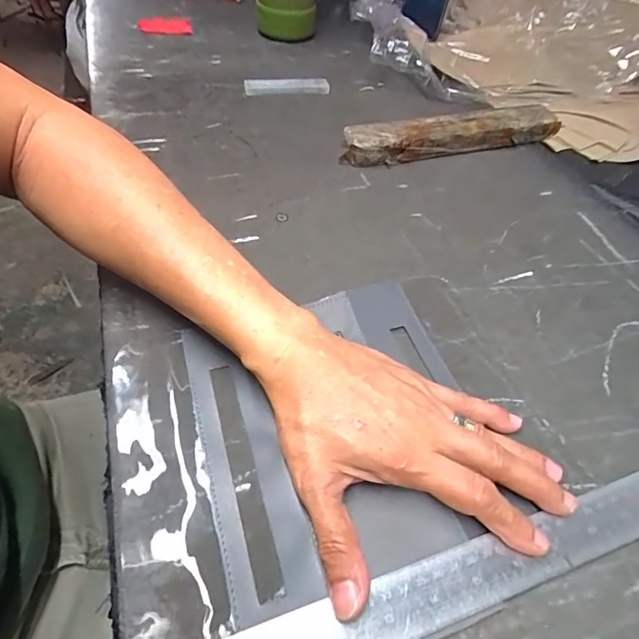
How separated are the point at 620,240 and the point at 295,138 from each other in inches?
14.29

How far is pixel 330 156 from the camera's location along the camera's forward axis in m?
0.491

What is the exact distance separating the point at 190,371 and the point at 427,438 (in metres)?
0.162

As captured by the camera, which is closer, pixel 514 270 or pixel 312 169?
pixel 514 270

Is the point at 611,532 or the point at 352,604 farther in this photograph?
the point at 611,532

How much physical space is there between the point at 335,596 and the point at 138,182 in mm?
266

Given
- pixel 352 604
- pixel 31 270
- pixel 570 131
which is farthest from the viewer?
pixel 31 270

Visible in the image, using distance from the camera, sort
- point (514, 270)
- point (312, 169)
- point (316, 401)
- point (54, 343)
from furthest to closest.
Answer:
point (54, 343), point (312, 169), point (514, 270), point (316, 401)

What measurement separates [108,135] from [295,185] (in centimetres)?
19.8

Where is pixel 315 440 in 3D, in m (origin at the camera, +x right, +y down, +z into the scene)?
(-0.002, 0.066, 0.240)

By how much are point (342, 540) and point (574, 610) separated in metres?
0.126

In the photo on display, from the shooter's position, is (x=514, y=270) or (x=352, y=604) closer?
(x=352, y=604)

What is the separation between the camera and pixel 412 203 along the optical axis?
44.9 cm

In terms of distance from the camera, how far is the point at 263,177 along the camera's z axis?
1.519 feet

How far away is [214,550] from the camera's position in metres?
0.230

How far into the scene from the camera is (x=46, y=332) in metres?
1.375

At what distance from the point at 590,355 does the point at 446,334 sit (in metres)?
0.111

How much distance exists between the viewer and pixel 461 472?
23.5 centimetres

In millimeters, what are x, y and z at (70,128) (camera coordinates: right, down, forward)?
(-164, -126, 290)

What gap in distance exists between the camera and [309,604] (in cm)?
21.6

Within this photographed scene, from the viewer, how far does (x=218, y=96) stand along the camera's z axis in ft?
1.877

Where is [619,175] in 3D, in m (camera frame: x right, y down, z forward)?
(0.369, -0.177, 0.538)

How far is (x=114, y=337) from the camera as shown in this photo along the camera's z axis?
31.4 cm
